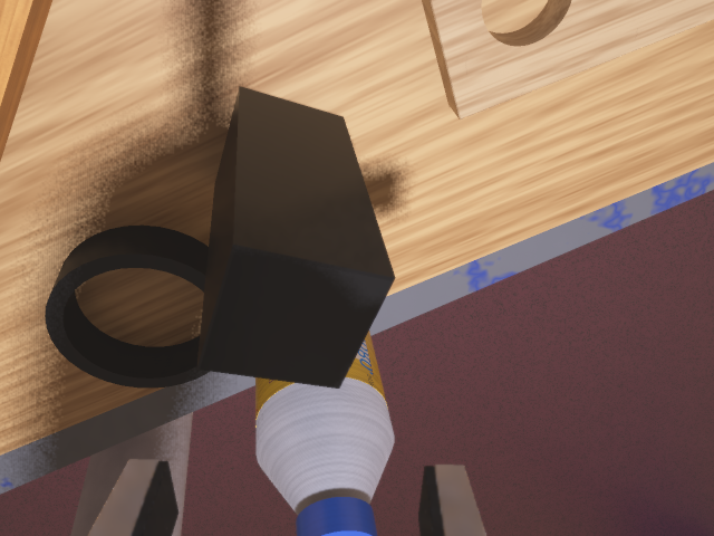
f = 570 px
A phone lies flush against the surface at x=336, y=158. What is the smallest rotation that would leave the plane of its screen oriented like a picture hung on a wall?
0°
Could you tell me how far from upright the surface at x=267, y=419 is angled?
0°
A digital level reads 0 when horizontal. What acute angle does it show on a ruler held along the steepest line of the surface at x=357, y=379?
89°
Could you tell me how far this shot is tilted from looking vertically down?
39°
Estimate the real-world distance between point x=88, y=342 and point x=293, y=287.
19 centimetres
